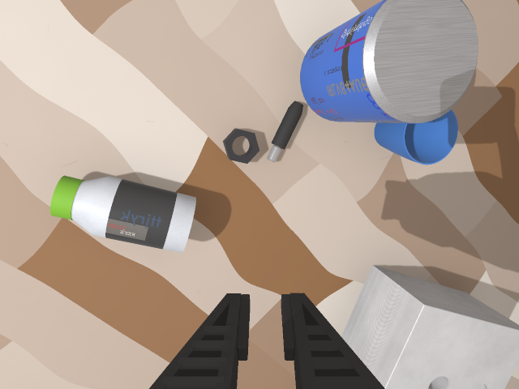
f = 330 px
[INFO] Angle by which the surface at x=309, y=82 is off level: 90 deg
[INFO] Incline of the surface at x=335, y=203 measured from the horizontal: 0 deg
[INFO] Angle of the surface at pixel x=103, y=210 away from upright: 81 deg
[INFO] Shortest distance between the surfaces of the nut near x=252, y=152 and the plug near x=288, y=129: 1.0cm
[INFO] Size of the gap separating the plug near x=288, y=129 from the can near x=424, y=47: 0.5cm
